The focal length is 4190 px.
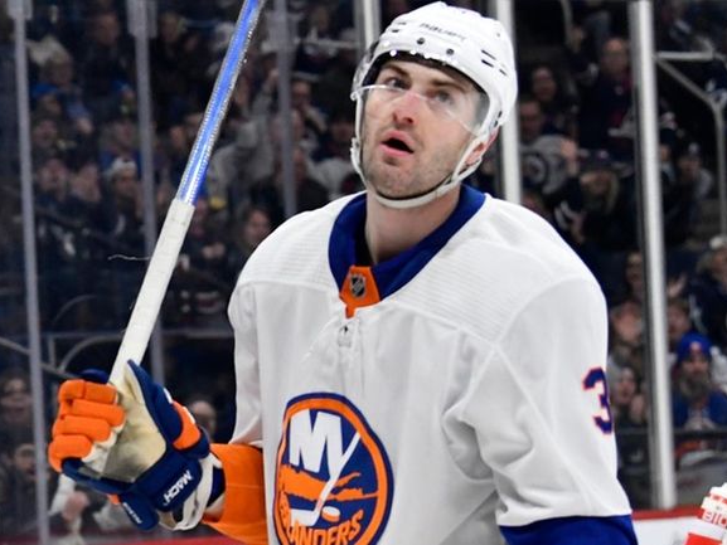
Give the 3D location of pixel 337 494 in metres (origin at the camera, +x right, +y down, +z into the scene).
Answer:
(-0.03, 0.23, 4.37)

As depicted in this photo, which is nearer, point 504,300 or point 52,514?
point 504,300

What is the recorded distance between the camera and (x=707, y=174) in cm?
1089

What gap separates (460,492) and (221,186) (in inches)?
227

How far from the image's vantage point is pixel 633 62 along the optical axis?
10474 mm

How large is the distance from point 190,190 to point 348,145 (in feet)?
18.4

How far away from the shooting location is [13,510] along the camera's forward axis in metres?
9.42

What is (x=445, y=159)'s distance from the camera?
4.36 m

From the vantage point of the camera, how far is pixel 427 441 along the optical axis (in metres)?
4.25

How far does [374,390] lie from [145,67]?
216 inches

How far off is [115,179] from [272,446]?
16.8 feet

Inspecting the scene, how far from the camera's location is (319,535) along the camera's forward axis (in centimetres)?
440

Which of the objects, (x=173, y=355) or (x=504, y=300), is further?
(x=173, y=355)

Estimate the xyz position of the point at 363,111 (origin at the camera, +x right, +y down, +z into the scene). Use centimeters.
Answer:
(0, -17, 444)

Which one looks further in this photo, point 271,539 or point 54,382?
point 54,382

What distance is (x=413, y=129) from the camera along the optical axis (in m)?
4.33

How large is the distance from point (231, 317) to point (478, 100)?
0.49 metres

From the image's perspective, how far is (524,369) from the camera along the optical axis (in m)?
4.15

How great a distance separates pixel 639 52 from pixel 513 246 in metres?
6.16

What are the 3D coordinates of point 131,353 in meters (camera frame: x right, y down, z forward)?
(-0.24, 0.08, 4.35)

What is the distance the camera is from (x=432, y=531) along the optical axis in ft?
14.0
